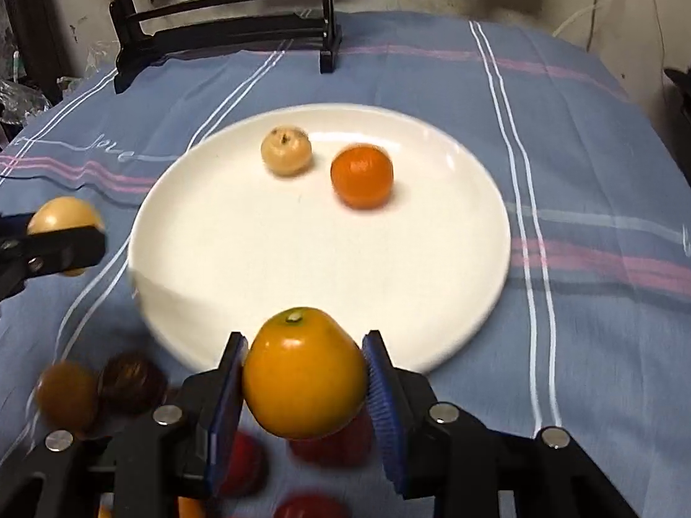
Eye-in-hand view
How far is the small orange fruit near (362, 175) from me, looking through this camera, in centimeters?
25.3 centimeters
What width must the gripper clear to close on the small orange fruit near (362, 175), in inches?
1.7 inches
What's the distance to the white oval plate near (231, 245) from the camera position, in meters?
0.268 meters
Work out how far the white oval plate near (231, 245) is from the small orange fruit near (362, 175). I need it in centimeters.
10.4 centimeters
